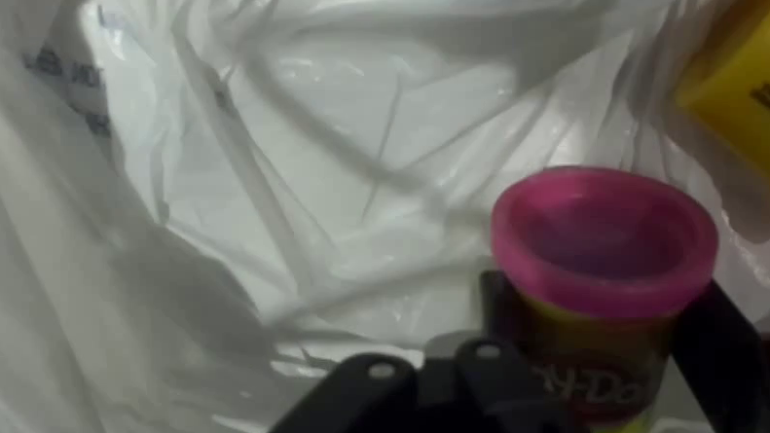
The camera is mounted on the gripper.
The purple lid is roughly five centimetres across.
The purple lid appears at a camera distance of seventeen centimetres.
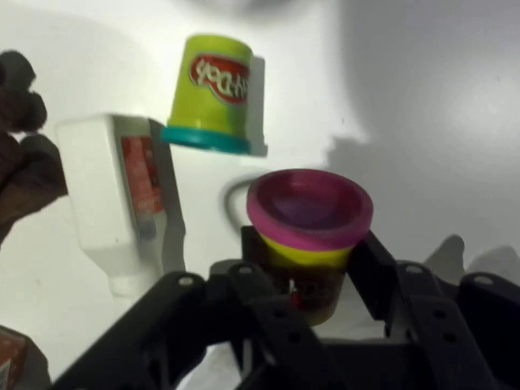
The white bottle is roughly five centimetres across.
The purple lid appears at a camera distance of seventeen centimetres.
